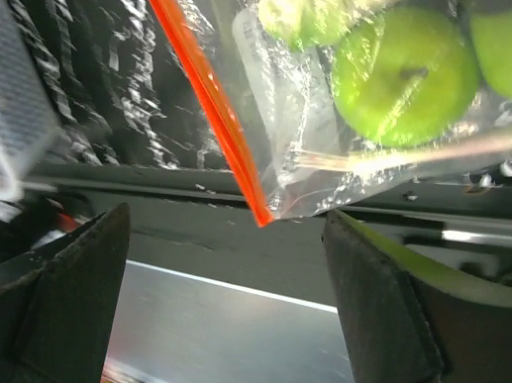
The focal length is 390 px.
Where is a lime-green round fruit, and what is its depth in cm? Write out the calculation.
Position in the image: (404, 82)
Opposite edges: (359, 26), (447, 128)
Size in the image = √((447 − 359)² + (128 − 26)²) = 135 px
Physical size ≈ 7.2 cm
Depth = focal length × physical size / size in the image = 390 × 7.2 / 135 = 20.8 cm
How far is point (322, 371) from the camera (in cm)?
49.3
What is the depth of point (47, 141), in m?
0.46
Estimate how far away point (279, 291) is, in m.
0.45
